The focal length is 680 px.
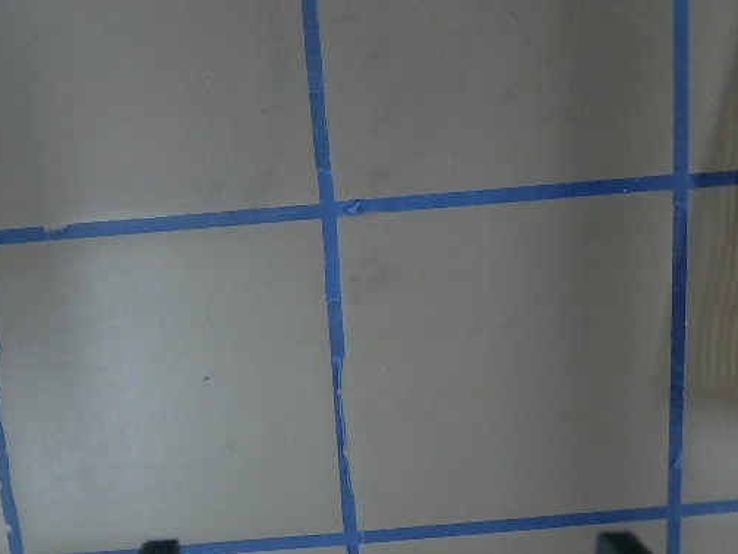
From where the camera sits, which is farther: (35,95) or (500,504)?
(500,504)

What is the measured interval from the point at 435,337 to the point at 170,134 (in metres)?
0.23

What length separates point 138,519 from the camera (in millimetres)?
481

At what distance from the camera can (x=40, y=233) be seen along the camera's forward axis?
0.45 metres

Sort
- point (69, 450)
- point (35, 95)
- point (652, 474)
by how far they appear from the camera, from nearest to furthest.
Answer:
point (35, 95)
point (69, 450)
point (652, 474)

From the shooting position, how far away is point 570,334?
483mm

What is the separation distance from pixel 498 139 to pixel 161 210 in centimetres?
22.9

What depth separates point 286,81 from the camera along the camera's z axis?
445mm

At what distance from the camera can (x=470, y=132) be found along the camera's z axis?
45.8 centimetres

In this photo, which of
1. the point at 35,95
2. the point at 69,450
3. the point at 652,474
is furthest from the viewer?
the point at 652,474

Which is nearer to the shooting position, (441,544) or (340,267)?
(340,267)

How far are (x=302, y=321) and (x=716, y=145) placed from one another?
0.991ft

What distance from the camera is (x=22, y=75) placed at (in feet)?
1.42

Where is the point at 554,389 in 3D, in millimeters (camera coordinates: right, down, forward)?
(131, 80, 488)

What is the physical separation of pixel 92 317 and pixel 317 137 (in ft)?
0.64

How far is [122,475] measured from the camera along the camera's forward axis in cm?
47.6

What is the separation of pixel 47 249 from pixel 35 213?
25mm

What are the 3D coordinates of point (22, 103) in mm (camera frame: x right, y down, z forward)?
(-225, -113, 436)

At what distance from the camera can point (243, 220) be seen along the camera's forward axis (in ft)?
1.50

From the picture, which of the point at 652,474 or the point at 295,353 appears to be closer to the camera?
the point at 295,353

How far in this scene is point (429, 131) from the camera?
456mm

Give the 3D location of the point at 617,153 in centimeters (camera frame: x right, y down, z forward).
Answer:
(16.5, -8.2, 46.7)

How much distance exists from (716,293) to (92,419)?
0.45 metres
